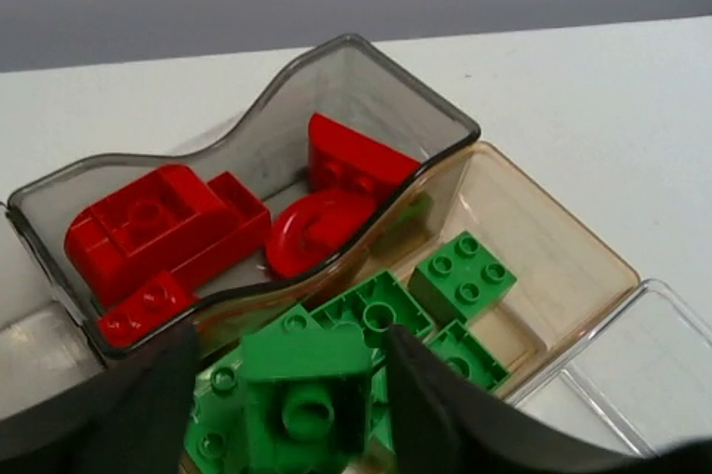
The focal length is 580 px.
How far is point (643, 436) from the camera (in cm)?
23.7
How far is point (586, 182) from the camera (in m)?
0.307
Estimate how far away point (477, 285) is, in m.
0.240
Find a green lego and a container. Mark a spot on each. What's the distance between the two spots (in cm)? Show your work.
Green lego: at (456, 283), depth ≈ 24.3 cm
Container: at (647, 382), depth ≈ 25.0 cm
Offset in the image plane ≈ 9.6 cm
Depth offset = 25.0 - 24.3 = 0.7 cm
Total distance = √(offset in the image plane² + depth offset²) = √(9.6² + 0.7²) = 9.6 cm
